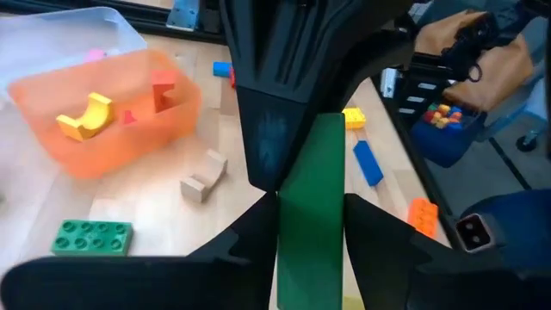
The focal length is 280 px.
[request] Depth of the spot at column 225, row 172 minus depth of the long dark green bar at column 312, row 173? Reply in plain English.
[reply] Measured from the camera, the spot at column 225, row 172 sits behind the long dark green bar at column 312, row 173 by 28.5 cm.
[request] Tell me the distance from the viewpoint to the spot at column 43, row 138. Reply in plain English.
[reply] The spot at column 43, row 138 sits 30.6 cm from the camera.
[request] What's the distance from my viewpoint to the spot at column 463, row 73? Reply in plain English.
[reply] The depth of the spot at column 463, row 73 is 70.4 cm.
[request] Range to the spot at column 347, row 182? Reply in plain English.
[reply] The photo places the spot at column 347, row 182 at a depth of 42.3 cm.
[request] What distance is the spot at column 165, row 167 from the camera at? Reply in plain English.
[reply] The estimated depth of the spot at column 165, row 167 from the camera is 36.8 cm.
[request] Give the depth of the spot at column 343, row 195 relative to the camera. Reply in plain English.
[reply] The distance from the camera to the spot at column 343, row 195 comes out to 9.9 cm.
[request] Find the distance between the spot at column 386, row 292 and the camera. Reply in plain English.
[reply] Relative to the camera, the spot at column 386, row 292 sits at a depth of 7.0 cm.
